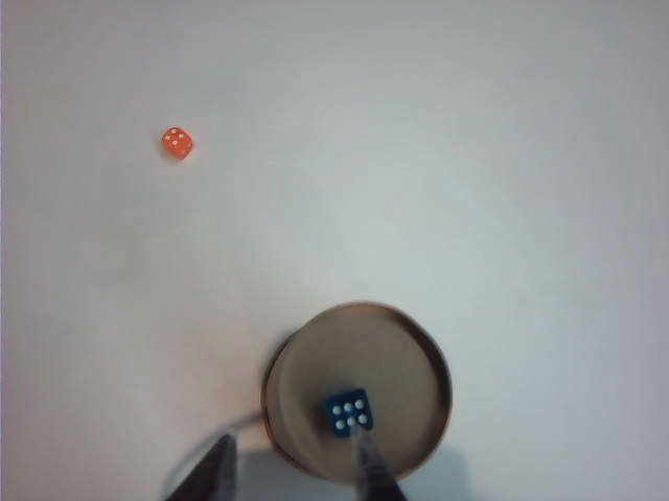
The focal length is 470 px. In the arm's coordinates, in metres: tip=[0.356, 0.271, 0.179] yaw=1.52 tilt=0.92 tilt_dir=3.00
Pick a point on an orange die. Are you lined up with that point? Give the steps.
Orange die: at (177, 142)
Where the gripper would land, going straight down: (292, 432)
Gap right in the image ~ -0.067 m
Gap up in the image ~ 0.139 m
Image right, in the arm's axes = (cos(yaw), sin(yaw)) = (cos(1.52), sin(1.52)) = (0.051, 0.999)
Image up, in the arm's axes = (-sin(yaw), cos(yaw)) = (-0.999, 0.051)
Move = gap right * image right + gap up * image up = -0.067 * (0.051, 0.999) + 0.139 * (-0.999, 0.051) = (-0.142, -0.060) m
Target = tip + move = (0.356, 0.271) + (-0.142, -0.060) = (0.214, 0.211) m
Distance to move = sqrt((-0.142)**2 + (-0.060)**2) = 0.154 m
Lined up (within 0.02 m)? 0.154 >= 0.02, so no
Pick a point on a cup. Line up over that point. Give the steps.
Cup: at (402, 366)
Where the gripper would land, going straight down: (292, 432)
Gap right in the image ~ 0.033 m
Gap up in the image ~ 0.019 m
Image right, in the arm's axes = (cos(yaw), sin(yaw)) = (cos(1.52), sin(1.52)) = (0.051, 0.999)
Image up, in the arm's axes = (-sin(yaw), cos(yaw)) = (-0.999, 0.051)
Move = gap right * image right + gap up * image up = 0.033 * (0.051, 0.999) + 0.019 * (-0.999, 0.051) = (-0.017, 0.034) m
Target = tip + move = (0.356, 0.271) + (-0.017, 0.034) = (0.339, 0.305) m
Distance to move = sqrt((-0.017)**2 + 0.034**2) = 0.038 m
Already lined up (within 0.02 m)? 0.038 >= 0.02, so no
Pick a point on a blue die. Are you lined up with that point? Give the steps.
Blue die: at (347, 410)
Where the gripper would land, going straight down: (292, 432)
Gap right in the image ~ 0.016 m
Gap up in the image ~ 0.006 m
Image right, in the arm's axes = (cos(yaw), sin(yaw)) = (cos(1.52), sin(1.52)) = (0.051, 0.999)
Image up, in the arm's axes = (-sin(yaw), cos(yaw)) = (-0.999, 0.051)
Move = gap right * image right + gap up * image up = 0.016 * (0.051, 0.999) + 0.006 * (-0.999, 0.051) = (-0.005, 0.016) m
Target = tip + move = (0.356, 0.271) + (-0.005, 0.016) = (0.351, 0.287) m
Distance to move = sqrt((-0.005)**2 + 0.016**2) = 0.017 m
Lined up (within 0.02 m)? 0.017 < 0.02, so yes
